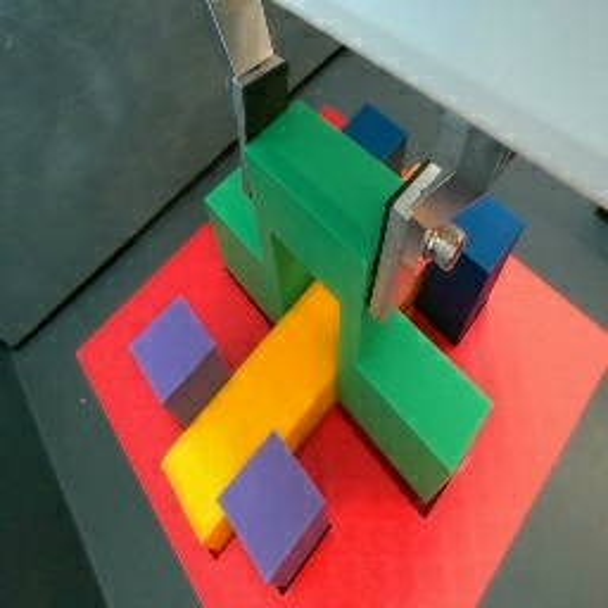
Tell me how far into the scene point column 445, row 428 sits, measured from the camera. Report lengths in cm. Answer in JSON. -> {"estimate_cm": 15.5}
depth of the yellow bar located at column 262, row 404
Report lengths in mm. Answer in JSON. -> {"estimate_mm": 182}
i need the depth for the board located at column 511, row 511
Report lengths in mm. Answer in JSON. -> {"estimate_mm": 179}
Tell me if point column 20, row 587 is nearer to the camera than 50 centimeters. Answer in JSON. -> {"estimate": true}
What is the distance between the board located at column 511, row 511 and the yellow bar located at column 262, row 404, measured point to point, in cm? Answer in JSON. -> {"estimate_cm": 12.7}
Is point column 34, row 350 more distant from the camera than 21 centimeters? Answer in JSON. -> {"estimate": true}
